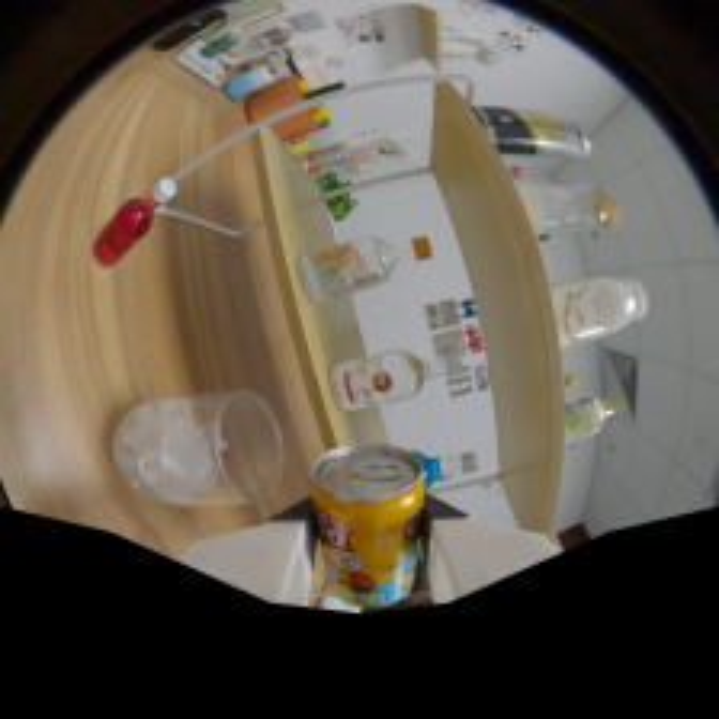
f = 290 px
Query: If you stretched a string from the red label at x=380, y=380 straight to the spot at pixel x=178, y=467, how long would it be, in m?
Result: 0.142 m
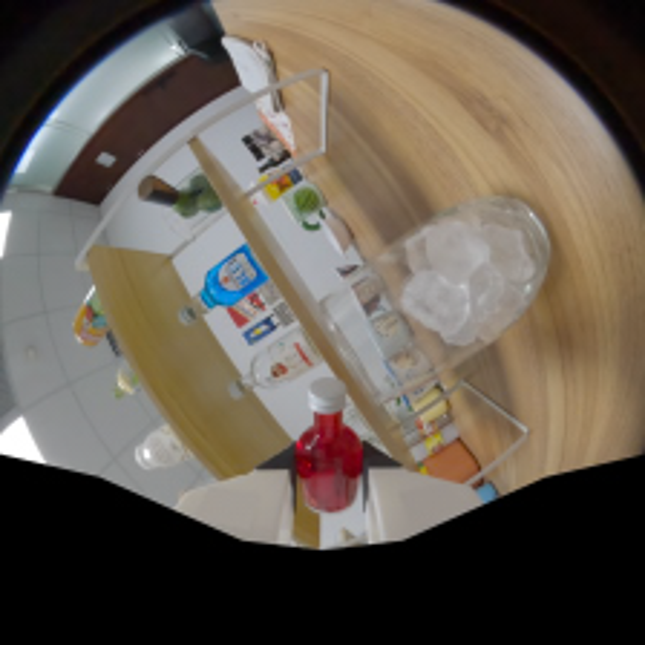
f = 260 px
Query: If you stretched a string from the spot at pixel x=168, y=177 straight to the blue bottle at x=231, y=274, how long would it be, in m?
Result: 2.613 m
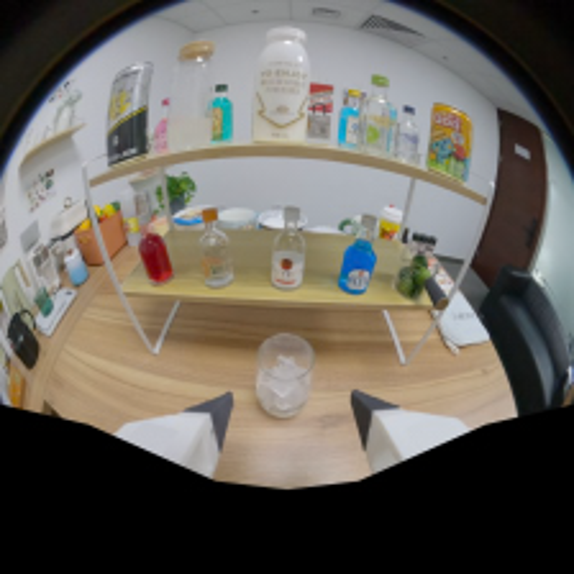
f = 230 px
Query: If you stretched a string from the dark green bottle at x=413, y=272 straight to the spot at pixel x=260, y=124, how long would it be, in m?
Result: 0.245 m
